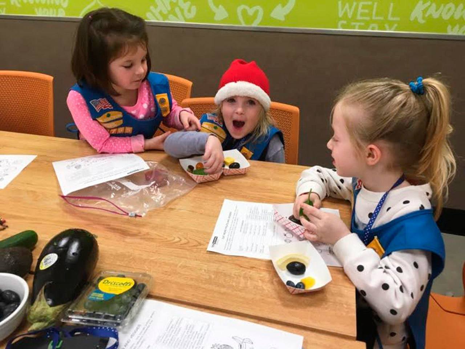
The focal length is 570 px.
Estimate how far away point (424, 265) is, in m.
1.089
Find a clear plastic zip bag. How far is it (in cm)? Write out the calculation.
Pixel: (133, 192)
Opposite edges: (66, 202), (194, 181)
Apparent span = sqrt((194 - 66)^2 + (202 - 181)^2) = 130 px
Real span: about 30.0 cm
Depth = focal length * real span / apparent span = 570 * 30.0 / 130 = 131.5 cm
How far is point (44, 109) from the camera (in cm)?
183.6
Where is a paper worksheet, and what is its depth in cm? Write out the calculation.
Pixel: (257, 230)
Opposite edges: (215, 225), (330, 246)
Apparent span = sqrt((330 - 215)^2 + (246 - 225)^2) = 117 px
Real span: about 24.5 cm
Depth = focal length * real span / apparent span = 570 * 24.5 / 117 = 119.4 cm
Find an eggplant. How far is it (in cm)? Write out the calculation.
Pixel: (61, 275)
Opposite edges: (32, 330), (85, 230)
Apparent span = sqrt((85 - 32)^2 + (330 - 230)^2) = 113 px
Real span: about 20.1 cm
Depth = focal length * real span / apparent span = 570 * 20.1 / 113 = 101.4 cm
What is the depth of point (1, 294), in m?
1.002
